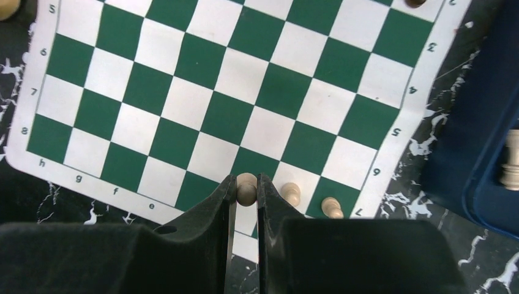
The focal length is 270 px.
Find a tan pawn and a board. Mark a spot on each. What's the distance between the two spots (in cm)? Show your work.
Tan pawn: pixel (330, 205), depth ≈ 21.7 cm
Board: pixel (182, 93), depth ≈ 22.7 cm
Offset in the image plane ≈ 15.5 cm
Depth offset = 22.7 - 21.7 = 1.0 cm
Total distance = √(offset in the image plane² + depth offset²) = √(15.5² + 1.0²) = 15.5 cm
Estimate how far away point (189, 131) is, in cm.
23.0
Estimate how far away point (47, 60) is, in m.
0.232
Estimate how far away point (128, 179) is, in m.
0.240
